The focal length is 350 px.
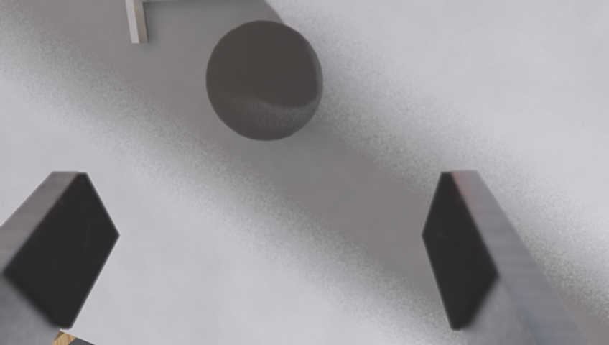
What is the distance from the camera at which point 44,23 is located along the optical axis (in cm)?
17.4

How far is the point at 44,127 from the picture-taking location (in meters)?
0.195

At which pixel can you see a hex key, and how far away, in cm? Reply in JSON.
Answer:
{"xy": [138, 20], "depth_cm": 15.4}

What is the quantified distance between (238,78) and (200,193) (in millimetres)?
87

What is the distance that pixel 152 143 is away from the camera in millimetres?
179

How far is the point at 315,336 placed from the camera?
0.623 ft

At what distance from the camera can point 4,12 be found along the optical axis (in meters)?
0.179

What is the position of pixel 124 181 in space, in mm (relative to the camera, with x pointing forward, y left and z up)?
(192, 98, -5)

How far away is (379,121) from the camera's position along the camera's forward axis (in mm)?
145

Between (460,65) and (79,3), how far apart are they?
172 millimetres

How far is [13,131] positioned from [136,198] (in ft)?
0.276

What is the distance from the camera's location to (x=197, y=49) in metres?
0.157

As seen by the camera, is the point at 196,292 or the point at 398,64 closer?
the point at 398,64

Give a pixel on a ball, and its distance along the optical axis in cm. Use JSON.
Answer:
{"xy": [264, 80], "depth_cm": 11.0}

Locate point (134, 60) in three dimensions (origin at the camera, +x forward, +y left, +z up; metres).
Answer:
(0.167, 0.080, 0.053)

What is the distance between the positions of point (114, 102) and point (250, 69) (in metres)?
0.104

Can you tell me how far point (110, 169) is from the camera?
0.192 m

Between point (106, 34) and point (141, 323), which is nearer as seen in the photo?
point (106, 34)
